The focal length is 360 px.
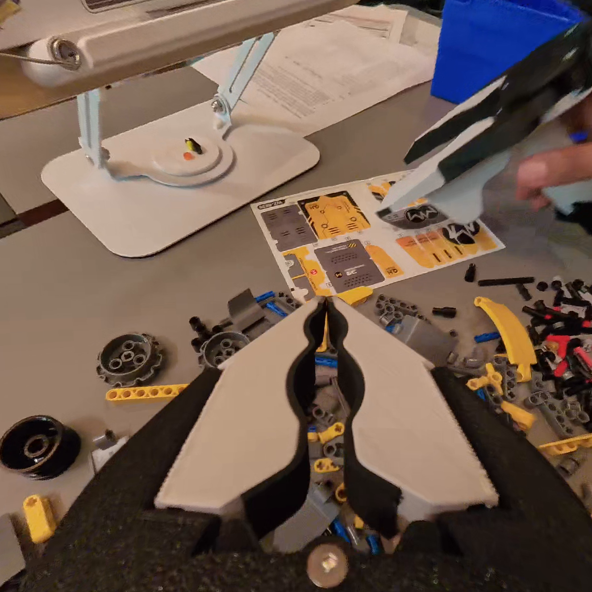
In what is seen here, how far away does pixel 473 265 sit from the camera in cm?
28.7

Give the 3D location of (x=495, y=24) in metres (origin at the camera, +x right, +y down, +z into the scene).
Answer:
(0.206, -0.273, 0.382)

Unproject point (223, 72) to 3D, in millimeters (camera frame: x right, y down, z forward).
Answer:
(-87, -277, 501)

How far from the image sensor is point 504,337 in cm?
22.9

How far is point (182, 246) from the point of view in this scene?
0.312 m

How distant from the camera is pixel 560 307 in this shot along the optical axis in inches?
10.25

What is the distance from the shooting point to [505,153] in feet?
0.797

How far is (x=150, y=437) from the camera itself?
0.076 meters

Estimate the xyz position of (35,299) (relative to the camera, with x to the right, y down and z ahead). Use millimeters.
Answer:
(-185, 5, 280)

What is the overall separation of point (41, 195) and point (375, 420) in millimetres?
383

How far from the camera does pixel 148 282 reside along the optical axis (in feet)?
0.947

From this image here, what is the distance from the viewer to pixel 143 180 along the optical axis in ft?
1.180

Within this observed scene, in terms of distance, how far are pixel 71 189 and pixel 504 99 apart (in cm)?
35.1

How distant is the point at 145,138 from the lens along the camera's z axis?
0.400 metres

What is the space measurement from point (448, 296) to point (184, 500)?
0.256 metres
